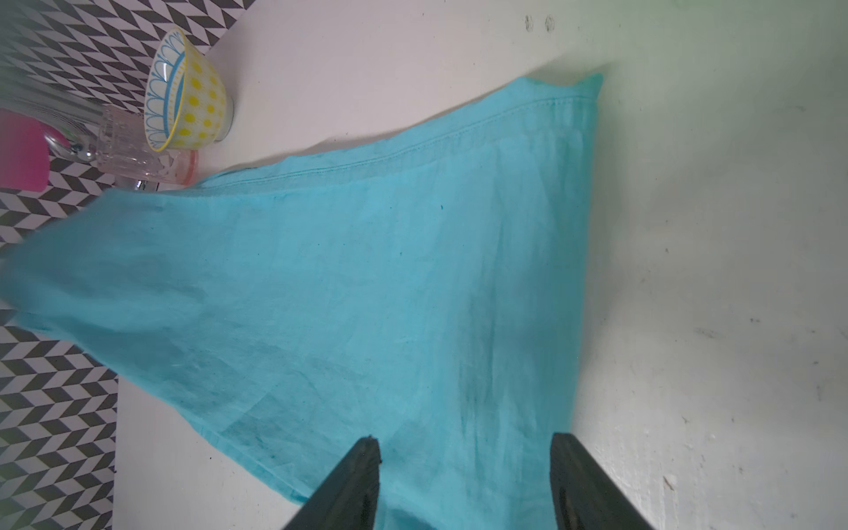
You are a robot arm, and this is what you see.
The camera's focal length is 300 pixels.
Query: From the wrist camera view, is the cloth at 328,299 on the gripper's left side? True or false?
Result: true
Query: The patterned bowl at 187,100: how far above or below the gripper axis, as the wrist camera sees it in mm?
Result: 100 millimeters up
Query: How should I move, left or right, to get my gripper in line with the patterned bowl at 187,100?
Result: left
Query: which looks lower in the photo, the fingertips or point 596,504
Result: point 596,504
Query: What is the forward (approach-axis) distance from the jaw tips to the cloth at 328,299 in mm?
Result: about 127 millimeters
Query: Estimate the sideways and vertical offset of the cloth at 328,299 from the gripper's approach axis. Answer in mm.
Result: 88 millimeters left, 26 millimeters down
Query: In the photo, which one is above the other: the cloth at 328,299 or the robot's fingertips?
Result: the cloth at 328,299
